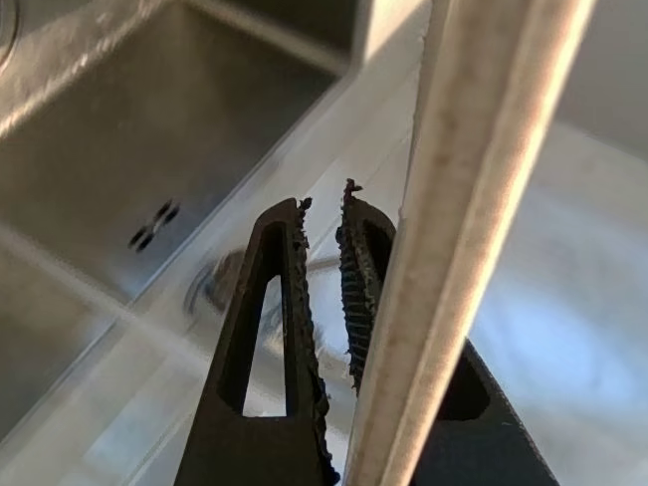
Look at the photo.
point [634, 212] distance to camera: 28 in.
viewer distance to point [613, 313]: 25 in.
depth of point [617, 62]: 27 in.
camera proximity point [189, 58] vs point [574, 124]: Point [189, 58].
